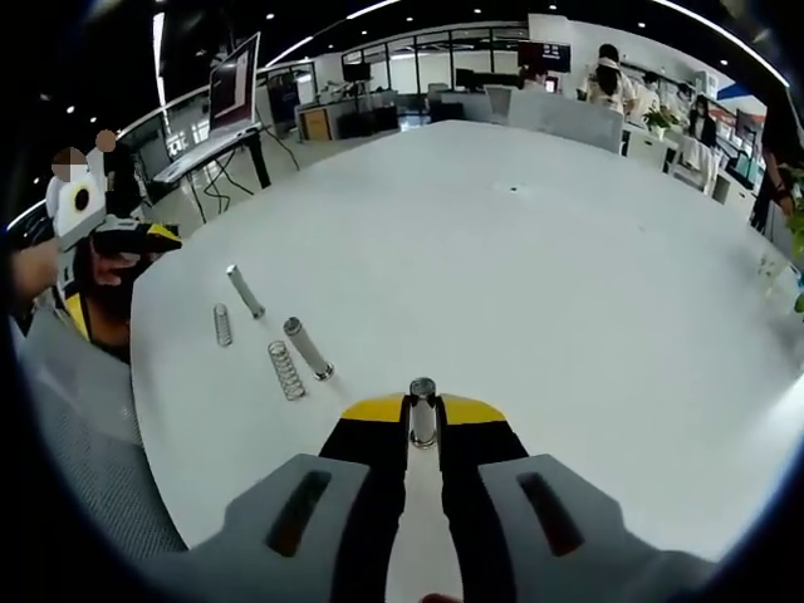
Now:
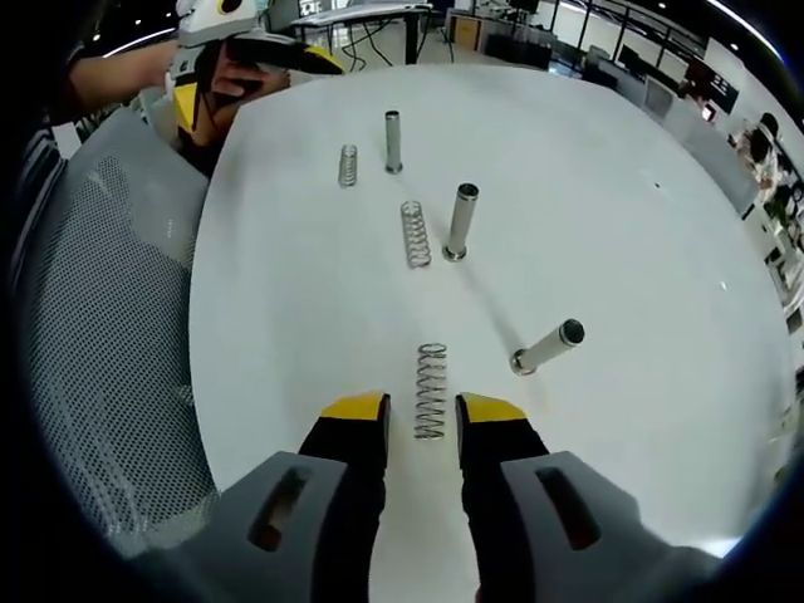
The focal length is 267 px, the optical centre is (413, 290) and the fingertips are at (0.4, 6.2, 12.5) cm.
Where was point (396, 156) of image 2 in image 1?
[253, 303]
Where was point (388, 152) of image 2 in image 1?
[246, 302]
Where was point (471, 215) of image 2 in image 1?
[310, 341]
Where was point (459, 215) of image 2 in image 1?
[299, 346]
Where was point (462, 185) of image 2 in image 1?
[286, 322]
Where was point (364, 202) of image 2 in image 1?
[242, 355]
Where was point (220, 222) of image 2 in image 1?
[149, 413]
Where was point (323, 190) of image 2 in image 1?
[209, 355]
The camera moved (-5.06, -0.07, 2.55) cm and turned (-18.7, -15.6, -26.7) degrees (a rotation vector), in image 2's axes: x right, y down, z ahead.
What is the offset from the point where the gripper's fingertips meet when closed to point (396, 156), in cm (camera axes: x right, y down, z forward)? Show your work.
Same point in image 1: (253, 303)
Lens distortion: too large to triangulate
Estimated depth ≈ 21.5 cm
Right of the camera ≈ -1.5 cm
Down from the camera ≈ -11.9 cm
Offset = (right, down, depth) - fingertips = (-1.5, -11.9, 21.5) - (0.4, 6.2, 12.5) = (-1.9, -18.1, 9.0) cm
Between the fingers? no
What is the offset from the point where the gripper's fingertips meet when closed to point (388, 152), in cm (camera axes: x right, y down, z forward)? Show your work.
Same point in image 1: (246, 302)
Lens distortion: too large to triangulate
Estimated depth ≈ 21.2 cm
Right of the camera ≈ -2.2 cm
Down from the camera ≈ -12.1 cm
Offset = (right, down, depth) - fingertips = (-2.2, -12.1, 21.2) - (0.4, 6.2, 12.5) = (-2.6, -18.3, 8.7) cm
Between the fingers? no
